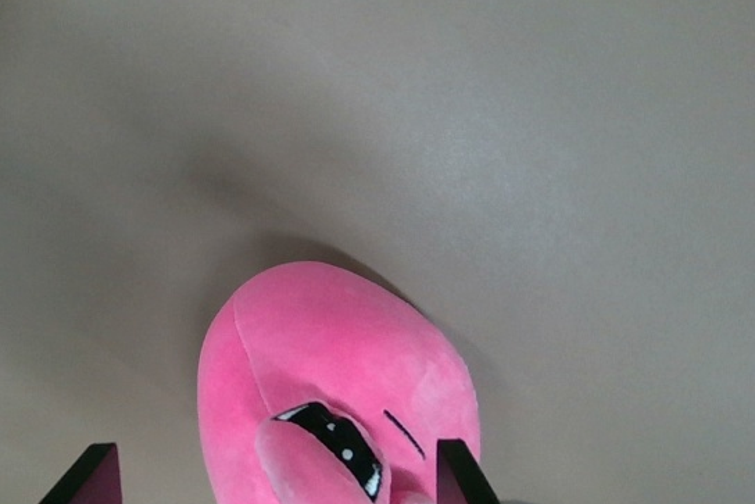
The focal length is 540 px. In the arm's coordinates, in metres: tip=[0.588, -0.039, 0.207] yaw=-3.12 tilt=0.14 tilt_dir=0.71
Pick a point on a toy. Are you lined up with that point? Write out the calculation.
Toy: pixel (311, 364)
Spot straight below the gripper: (312, 337)
Gap right in the image ≈ 0.001 m
Gap up in the image ≈ -0.011 m
Image right, in the arm's axes = (cos(yaw), sin(yaw)) = (cos(-3.12), sin(-3.12)) = (-1.000, -0.022)
Image up, in the arm's axes = (-sin(yaw), cos(yaw)) = (0.022, -1.000)
Move = gap right × image right + gap up × image up = 0.001 × (-1.000, -0.022) + (-0.011) × (0.022, -1.000) = (-0.001, 0.011) m
Target = tip + move = (0.588, -0.039) + (-0.001, 0.011) = (0.587, -0.028) m
Distance to move = √((-0.001)² + 0.011²) = 0.011 m
Lined up (within 0.02 m)? 0.011 < 0.02, so yes
